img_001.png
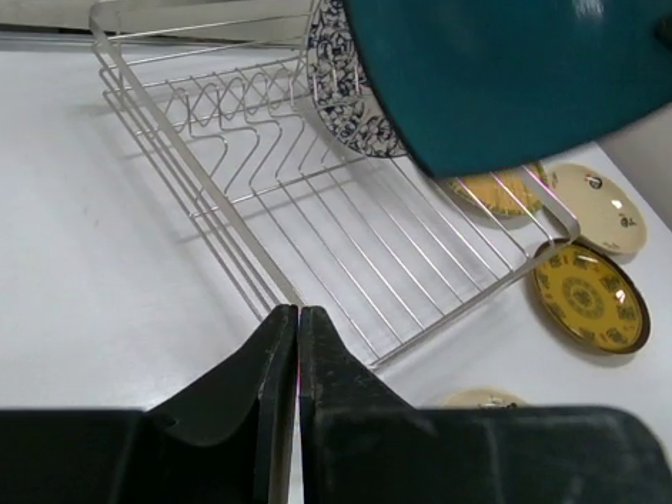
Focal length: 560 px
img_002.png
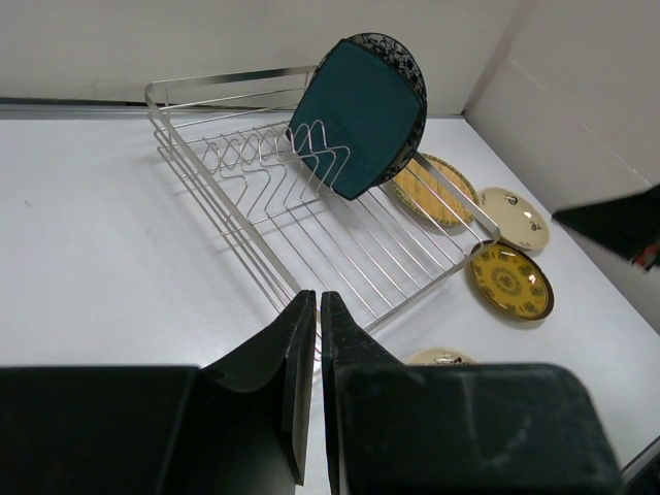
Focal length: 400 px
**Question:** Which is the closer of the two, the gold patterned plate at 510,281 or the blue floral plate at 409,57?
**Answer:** the blue floral plate

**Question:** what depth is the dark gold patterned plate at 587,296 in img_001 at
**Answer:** about 639 millimeters

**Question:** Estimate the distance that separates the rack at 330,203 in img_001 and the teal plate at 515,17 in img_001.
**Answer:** about 308 millimeters

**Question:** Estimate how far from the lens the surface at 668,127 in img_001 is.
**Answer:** about 820 millimeters

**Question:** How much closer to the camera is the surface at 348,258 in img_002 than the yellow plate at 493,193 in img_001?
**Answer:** 121 millimeters

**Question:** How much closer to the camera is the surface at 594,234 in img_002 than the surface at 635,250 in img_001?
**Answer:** 342 millimeters

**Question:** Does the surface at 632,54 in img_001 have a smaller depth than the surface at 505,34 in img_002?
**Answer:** yes

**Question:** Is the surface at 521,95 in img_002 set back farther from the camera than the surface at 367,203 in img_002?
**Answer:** yes

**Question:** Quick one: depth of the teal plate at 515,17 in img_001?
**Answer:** about 307 millimeters

